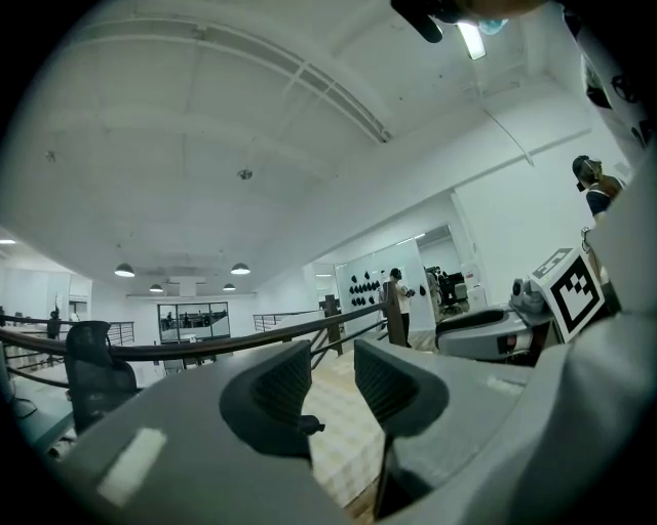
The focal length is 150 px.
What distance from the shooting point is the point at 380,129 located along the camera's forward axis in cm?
178.8

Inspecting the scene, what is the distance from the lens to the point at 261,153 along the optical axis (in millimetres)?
2021

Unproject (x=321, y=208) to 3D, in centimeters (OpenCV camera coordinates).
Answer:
(-17.8, -112.3, 299.5)

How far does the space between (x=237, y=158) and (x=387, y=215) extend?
8.166ft

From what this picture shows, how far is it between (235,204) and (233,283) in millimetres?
3534

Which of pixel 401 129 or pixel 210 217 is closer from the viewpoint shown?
pixel 401 129

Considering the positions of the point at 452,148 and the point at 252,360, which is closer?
the point at 252,360

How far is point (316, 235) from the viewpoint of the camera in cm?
308.8

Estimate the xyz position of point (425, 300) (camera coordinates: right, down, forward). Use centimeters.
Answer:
(231.1, 89.0, 339.8)

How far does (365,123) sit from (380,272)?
3483 mm

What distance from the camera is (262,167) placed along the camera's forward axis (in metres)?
2.286

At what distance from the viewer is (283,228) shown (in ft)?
12.925

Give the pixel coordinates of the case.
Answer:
[308, 423]

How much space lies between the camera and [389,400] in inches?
2.42

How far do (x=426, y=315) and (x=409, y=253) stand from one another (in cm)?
160.3

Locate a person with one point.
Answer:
(402,299)

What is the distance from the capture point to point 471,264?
6.899ft

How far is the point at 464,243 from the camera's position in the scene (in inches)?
104.43

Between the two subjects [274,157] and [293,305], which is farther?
[293,305]
